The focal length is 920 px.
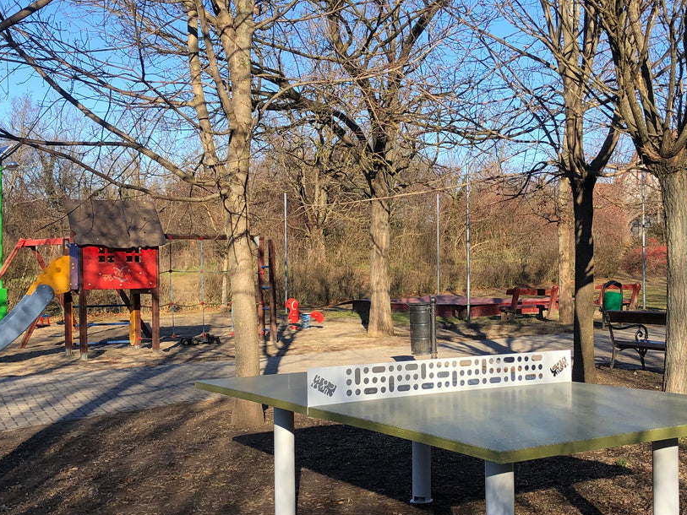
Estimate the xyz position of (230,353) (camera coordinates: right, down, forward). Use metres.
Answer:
(-1.97, 1.69, 16.36)

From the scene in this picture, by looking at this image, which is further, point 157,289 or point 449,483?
point 157,289

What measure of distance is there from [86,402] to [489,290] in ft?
76.9

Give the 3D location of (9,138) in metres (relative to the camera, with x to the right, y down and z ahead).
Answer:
(-2.16, -0.77, 6.27)

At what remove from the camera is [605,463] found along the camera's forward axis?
663 cm

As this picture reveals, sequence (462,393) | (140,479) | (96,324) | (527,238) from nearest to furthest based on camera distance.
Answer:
(462,393), (140,479), (96,324), (527,238)

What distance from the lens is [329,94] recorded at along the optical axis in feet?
29.0

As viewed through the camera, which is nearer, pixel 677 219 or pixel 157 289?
pixel 677 219

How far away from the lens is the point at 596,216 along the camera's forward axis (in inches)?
1410

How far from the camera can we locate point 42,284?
657 inches

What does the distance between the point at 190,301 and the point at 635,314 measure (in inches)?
744

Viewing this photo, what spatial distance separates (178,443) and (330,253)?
76.6 ft

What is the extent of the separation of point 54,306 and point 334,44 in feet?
50.0

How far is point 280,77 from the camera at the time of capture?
11.1 meters

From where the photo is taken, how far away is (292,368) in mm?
13392

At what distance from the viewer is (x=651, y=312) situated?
11420mm

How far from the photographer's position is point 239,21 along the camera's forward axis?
808 centimetres

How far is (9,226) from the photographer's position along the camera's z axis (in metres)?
27.3

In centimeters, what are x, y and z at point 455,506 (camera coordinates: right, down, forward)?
(70, 156, 567)

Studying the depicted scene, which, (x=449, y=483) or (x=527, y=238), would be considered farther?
(x=527, y=238)

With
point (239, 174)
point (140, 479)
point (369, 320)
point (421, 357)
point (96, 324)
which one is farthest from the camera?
point (96, 324)

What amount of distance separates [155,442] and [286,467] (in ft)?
9.47

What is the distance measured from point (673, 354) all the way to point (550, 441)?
442 cm
